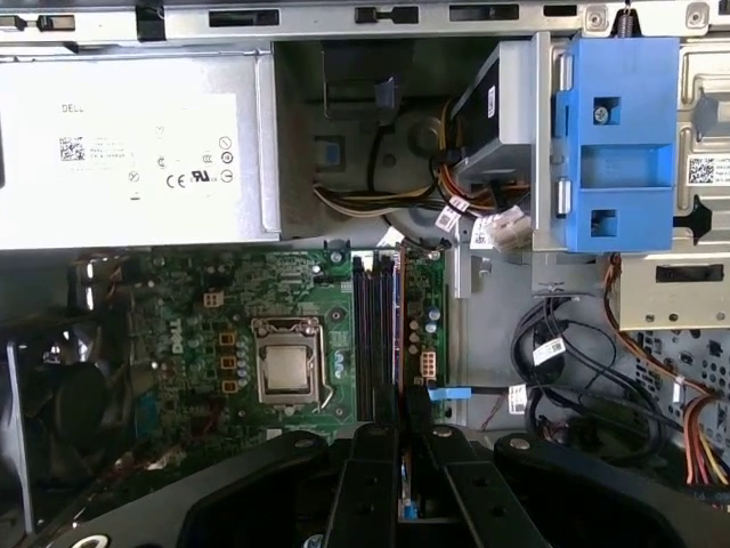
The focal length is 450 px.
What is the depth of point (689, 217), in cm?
18.6
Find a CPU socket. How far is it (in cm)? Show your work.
Pixel: (290, 348)
Edge pixels: (286, 318), (290, 405)
Apparent span = sqrt((290 - 286)^2 + (405 - 318)^2) = 87 px
Actual span: about 6.6 cm
Depth = focal length * actual span / apparent span = 450 * 6.6 / 87 = 34.1 cm
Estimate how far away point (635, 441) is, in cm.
32.0
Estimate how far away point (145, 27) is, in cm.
17.2
